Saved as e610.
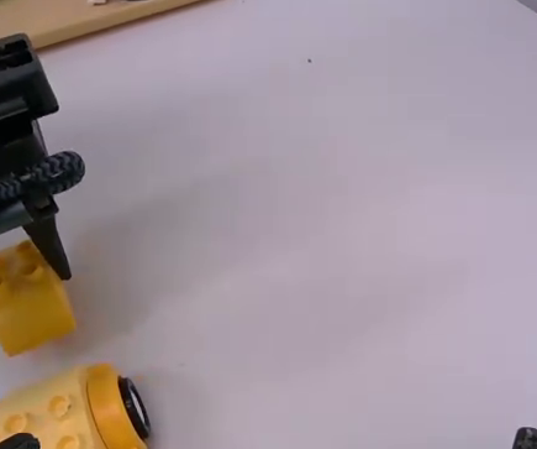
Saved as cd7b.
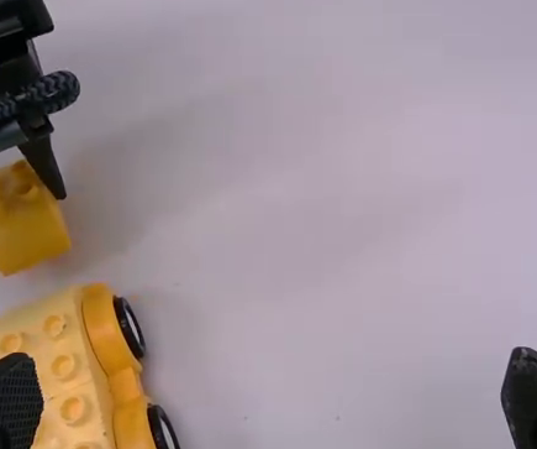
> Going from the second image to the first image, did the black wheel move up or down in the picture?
down
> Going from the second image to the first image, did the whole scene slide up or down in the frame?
down
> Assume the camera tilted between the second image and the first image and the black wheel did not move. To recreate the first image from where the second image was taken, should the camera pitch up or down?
up
